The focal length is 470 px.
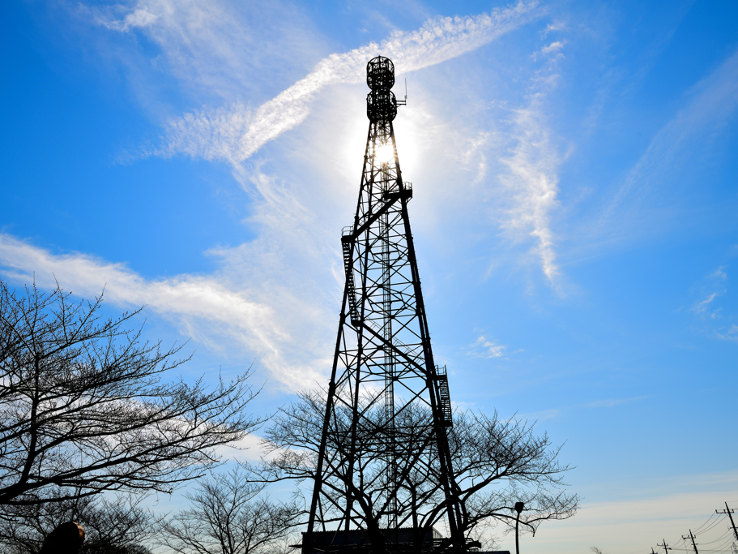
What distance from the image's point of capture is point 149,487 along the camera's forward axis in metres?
7.83

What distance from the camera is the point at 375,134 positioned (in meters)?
23.7

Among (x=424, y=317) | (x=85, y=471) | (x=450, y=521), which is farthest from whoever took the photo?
(x=424, y=317)

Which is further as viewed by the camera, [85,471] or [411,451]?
[411,451]

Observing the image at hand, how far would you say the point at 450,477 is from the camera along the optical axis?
1764cm

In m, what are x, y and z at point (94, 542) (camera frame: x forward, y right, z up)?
(22.31, -12.79, -12.37)

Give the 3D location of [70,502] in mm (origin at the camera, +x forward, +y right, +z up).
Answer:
(21545, -13432, -10138)

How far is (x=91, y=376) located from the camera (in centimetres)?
802

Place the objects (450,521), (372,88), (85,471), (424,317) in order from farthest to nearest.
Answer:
(372,88), (424,317), (450,521), (85,471)

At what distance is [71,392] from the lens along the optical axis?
7.78 metres

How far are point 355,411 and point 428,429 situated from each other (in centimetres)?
303

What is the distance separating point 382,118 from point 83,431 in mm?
20021

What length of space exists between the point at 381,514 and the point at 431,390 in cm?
493

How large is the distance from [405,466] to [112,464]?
40.4ft

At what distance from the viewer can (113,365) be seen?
27.3 ft

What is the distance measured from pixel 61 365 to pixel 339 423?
1292 cm

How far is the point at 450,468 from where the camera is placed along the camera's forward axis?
58.2 ft

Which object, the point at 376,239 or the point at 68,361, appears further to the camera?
the point at 376,239

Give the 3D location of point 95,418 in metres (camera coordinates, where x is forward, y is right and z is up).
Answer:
(7.83, -4.48, -2.31)

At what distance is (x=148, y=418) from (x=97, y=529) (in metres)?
20.9

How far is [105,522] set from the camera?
24.7 m

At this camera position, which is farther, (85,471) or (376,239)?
(376,239)

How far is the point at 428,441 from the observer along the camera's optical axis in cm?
1763
